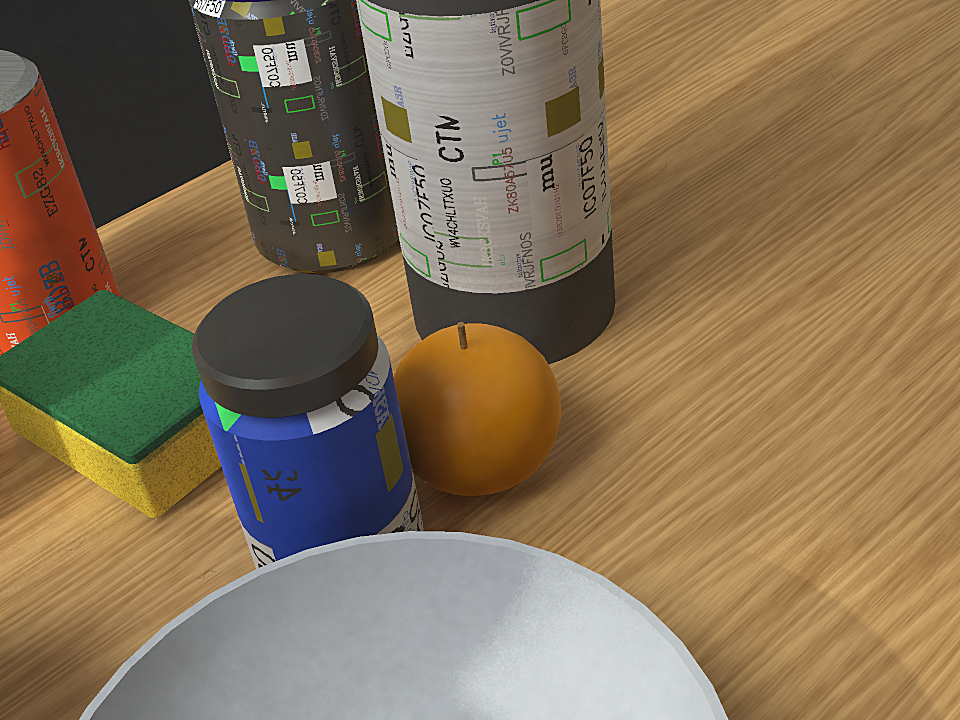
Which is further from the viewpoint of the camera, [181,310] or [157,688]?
[181,310]

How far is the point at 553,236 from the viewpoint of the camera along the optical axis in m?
0.478

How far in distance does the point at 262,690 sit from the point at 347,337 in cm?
11.0

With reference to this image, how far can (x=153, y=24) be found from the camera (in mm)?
2338

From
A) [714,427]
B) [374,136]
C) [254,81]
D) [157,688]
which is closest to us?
[157,688]

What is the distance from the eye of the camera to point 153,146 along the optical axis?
1.974m

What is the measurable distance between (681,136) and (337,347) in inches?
12.85

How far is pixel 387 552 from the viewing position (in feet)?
1.268

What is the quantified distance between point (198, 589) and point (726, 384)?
215mm

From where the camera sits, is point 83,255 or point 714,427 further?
point 83,255

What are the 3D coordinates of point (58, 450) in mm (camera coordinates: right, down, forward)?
(-166, 36, 494)

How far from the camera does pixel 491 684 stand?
0.382 meters

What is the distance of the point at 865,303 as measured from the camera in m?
0.523

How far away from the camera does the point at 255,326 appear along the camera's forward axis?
1.257 feet

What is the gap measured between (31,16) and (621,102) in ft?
6.763

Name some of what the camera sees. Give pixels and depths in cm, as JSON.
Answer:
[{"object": "sponge", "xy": [113, 400], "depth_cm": 47.2}]

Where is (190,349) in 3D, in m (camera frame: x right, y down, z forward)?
(-0.113, -0.004, 0.491)

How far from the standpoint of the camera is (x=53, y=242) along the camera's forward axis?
521mm
